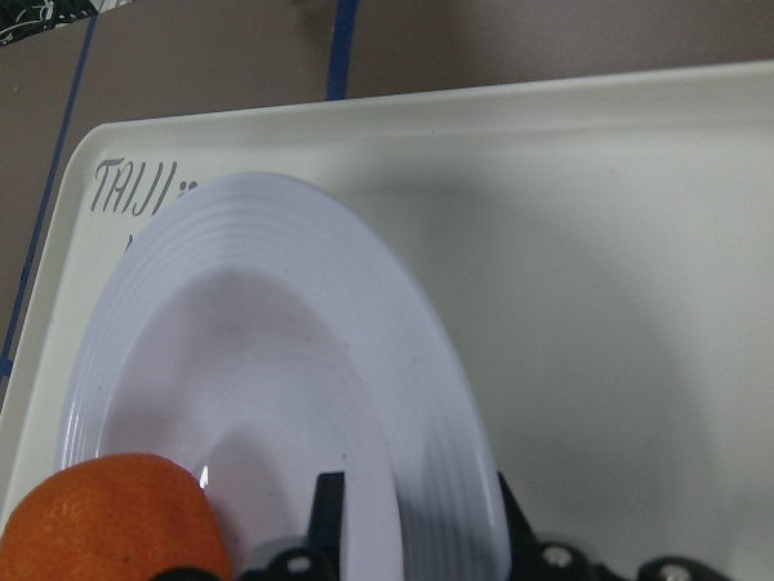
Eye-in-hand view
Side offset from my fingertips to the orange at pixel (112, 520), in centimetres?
7.7 centimetres left
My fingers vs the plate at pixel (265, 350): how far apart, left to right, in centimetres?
4.2 centimetres left
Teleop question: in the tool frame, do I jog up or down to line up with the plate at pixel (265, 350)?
up
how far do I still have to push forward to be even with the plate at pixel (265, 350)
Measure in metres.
0.022 metres
